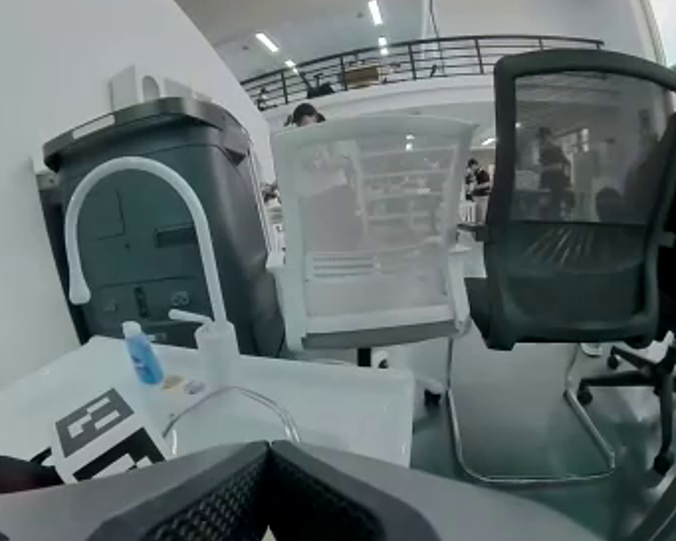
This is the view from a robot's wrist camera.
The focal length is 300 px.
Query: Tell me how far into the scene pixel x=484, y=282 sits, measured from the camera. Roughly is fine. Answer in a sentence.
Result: The depth is 30in.
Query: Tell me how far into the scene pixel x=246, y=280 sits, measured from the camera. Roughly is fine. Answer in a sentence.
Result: The depth is 30in.
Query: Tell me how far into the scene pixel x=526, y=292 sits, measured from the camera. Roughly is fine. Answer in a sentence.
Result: The depth is 25in.
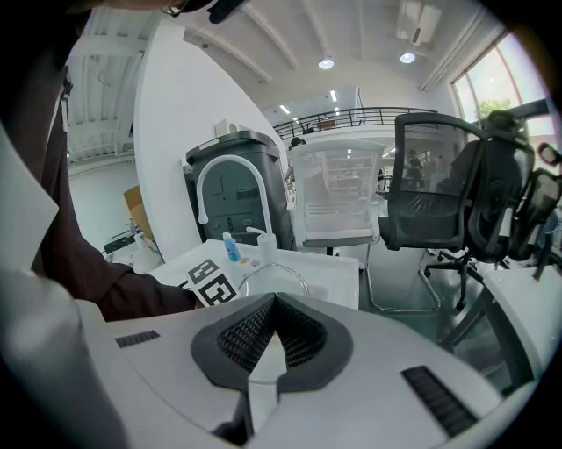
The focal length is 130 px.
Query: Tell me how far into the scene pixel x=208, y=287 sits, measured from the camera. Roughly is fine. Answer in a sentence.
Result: The depth is 8in.
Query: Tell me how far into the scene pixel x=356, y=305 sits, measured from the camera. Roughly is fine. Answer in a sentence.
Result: The depth is 9in.
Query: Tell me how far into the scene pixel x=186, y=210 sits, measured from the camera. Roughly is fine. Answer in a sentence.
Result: The depth is 29in.
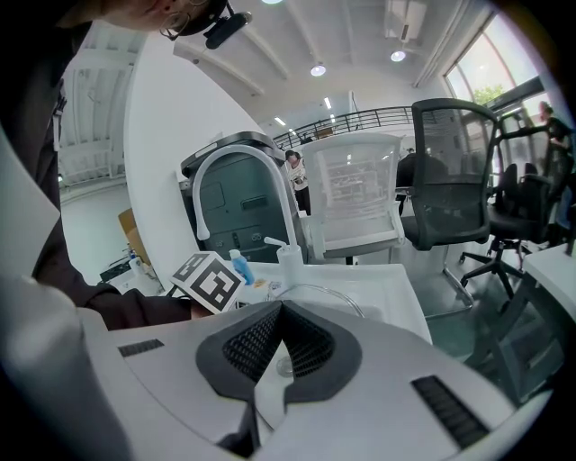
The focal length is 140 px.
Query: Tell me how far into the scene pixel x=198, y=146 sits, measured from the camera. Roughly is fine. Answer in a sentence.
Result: The depth is 59in.
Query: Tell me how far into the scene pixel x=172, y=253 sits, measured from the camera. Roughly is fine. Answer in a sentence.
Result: The depth is 22in.
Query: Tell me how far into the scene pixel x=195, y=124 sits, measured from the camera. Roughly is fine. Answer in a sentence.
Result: The depth is 56in.
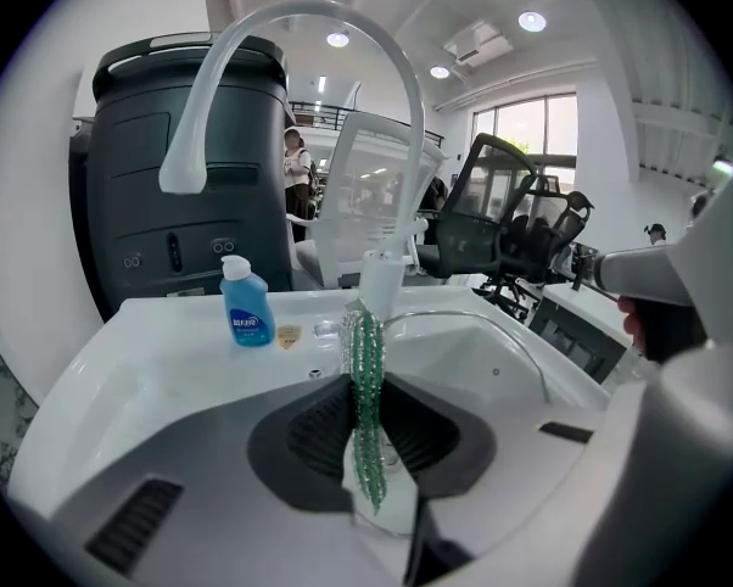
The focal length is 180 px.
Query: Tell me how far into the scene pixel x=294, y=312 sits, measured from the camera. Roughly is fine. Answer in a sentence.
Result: The depth is 11in.
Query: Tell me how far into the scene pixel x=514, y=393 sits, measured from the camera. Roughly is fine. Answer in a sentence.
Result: The depth is 9in.
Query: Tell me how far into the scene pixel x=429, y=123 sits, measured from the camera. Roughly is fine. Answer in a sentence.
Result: The depth is 185in.
